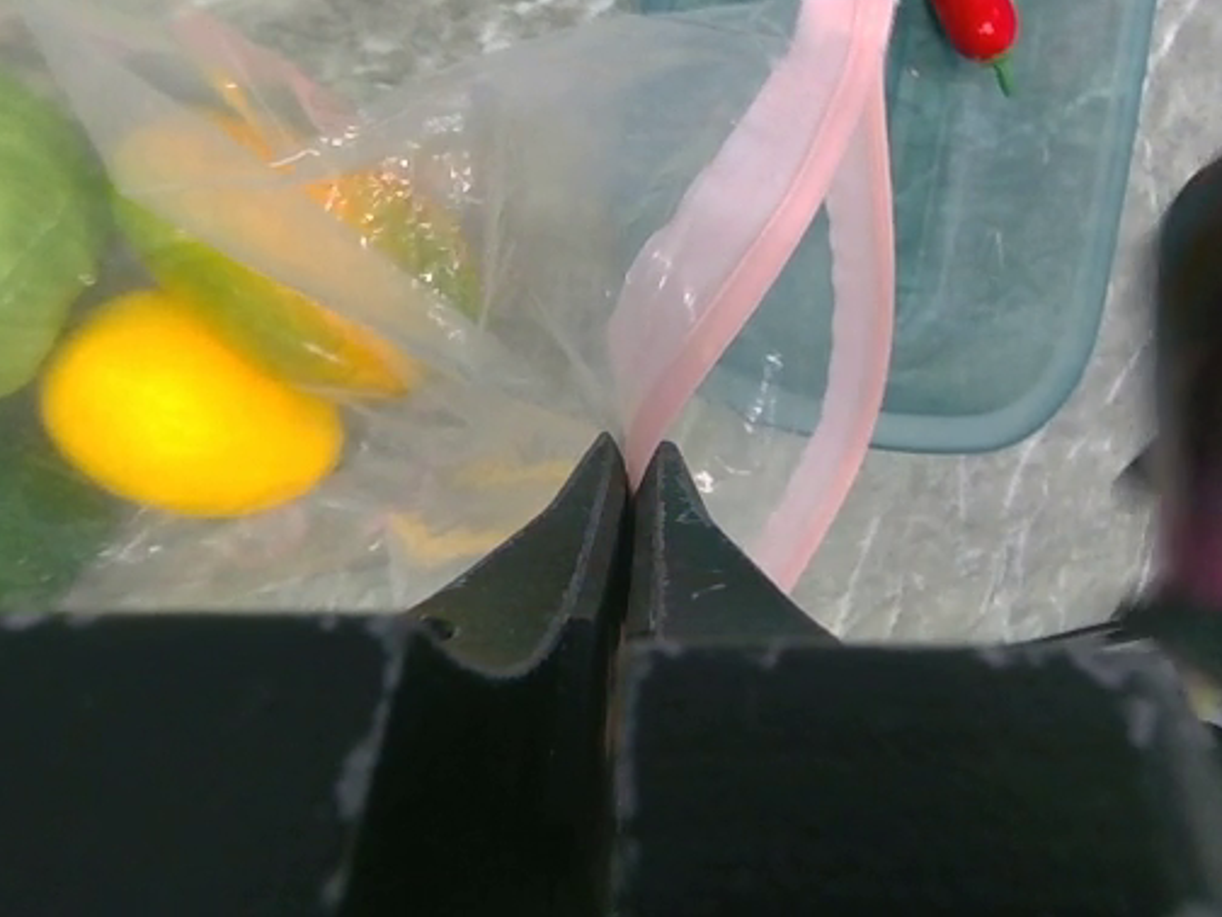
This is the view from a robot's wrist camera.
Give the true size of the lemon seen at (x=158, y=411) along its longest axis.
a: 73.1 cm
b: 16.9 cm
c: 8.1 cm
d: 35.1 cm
c: 8.1 cm
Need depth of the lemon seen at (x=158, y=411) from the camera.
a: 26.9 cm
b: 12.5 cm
a: 26.9 cm
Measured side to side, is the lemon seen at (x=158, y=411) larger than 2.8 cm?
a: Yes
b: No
a: Yes
